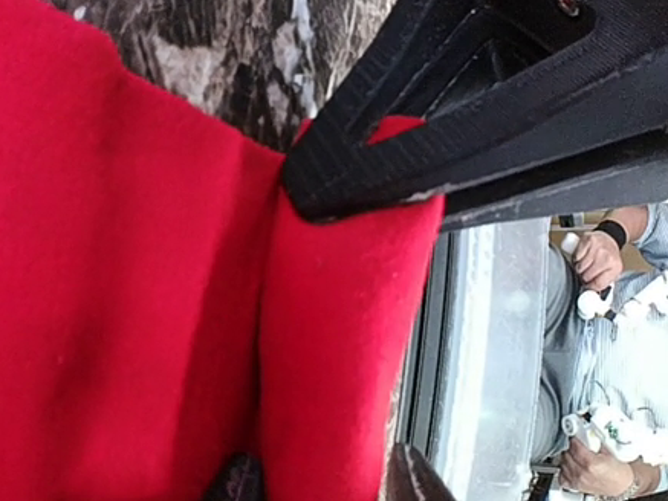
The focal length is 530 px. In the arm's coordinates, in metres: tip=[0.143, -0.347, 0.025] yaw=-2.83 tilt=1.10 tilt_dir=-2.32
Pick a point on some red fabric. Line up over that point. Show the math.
Red fabric: pixel (89, 300)
Going straight down, the gripper lands at: (276, 455)
Offset right in the image ≈ -0.040 m
Offset up in the image ≈ 0.038 m
Image right, in the arm's axes = (cos(yaw), sin(yaw)) = (cos(-2.83), sin(-2.83)) = (-0.952, -0.307)
Image up, in the arm's axes = (-sin(yaw), cos(yaw)) = (0.307, -0.952)
Move = offset right × image right + offset up × image up = -0.040 × (-0.952, -0.307) + 0.038 × (0.307, -0.952) = (0.050, -0.024) m
Target = tip + move = (0.143, -0.347) + (0.050, -0.024) = (0.193, -0.371) m
Length of the move = √(0.050² + (-0.024)²) = 0.055 m
Lined up already (within 0.02 m)? 0.055 ≥ 0.02, so no
